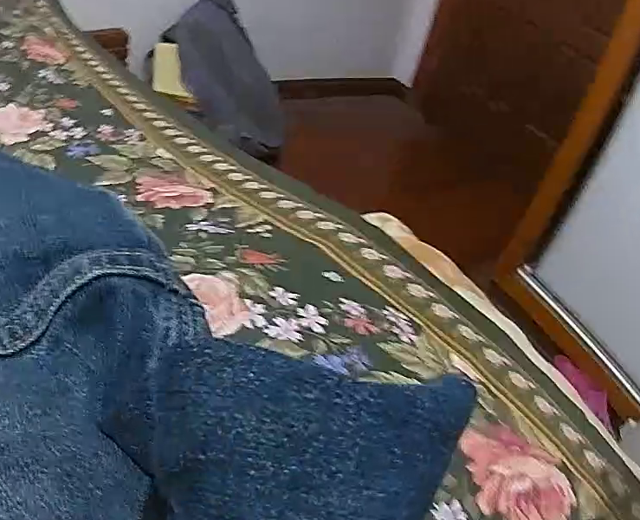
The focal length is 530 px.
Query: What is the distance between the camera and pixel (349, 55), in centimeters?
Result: About 192.0 centimeters
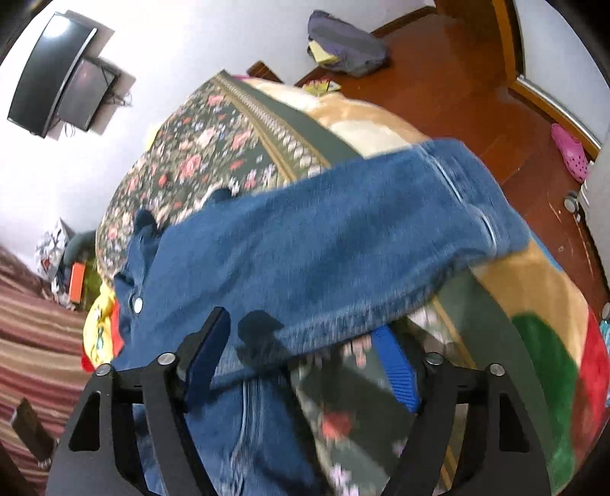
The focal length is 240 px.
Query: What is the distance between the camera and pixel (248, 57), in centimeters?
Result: About 96.2 centimeters
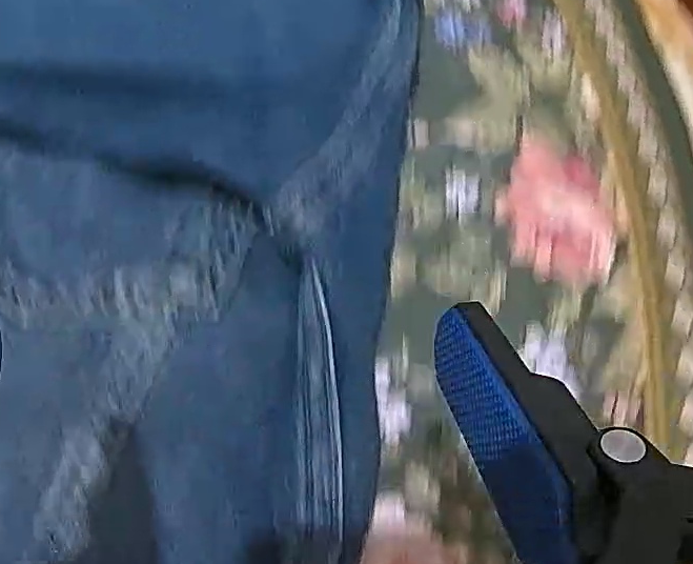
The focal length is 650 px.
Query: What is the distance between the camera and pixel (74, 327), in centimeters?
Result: About 18.9 centimeters
